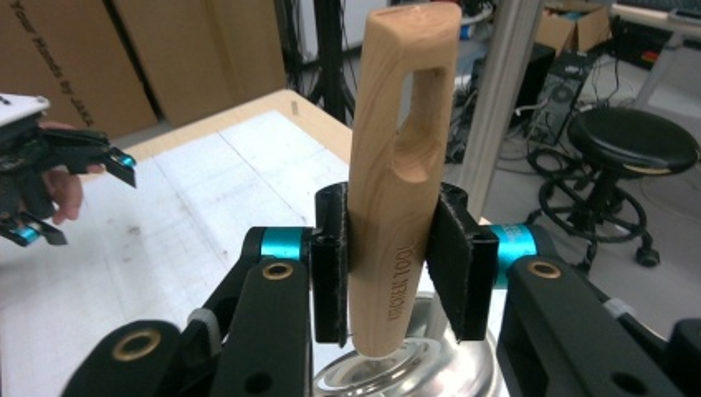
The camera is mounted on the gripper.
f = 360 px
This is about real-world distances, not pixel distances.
From point (311, 65) to point (349, 133) it is 161 centimeters.
In the comparison between point (331, 35) and point (238, 62), the closer to the camera is point (331, 35).
The image puts point (179, 215) at a depth of 55 centimeters.
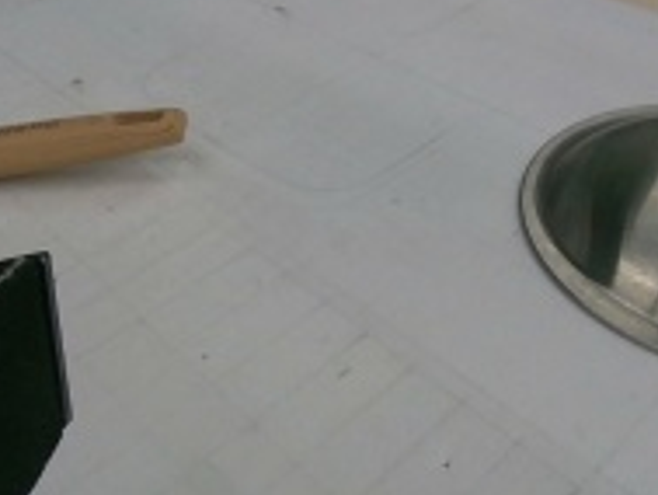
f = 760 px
From point (297, 15) to point (141, 116) it is 15 centimeters.
In the comparison between point (189, 395) and point (141, 116), the closer to the camera is point (189, 395).
The image puts point (53, 423) at a depth of 9 centimeters.
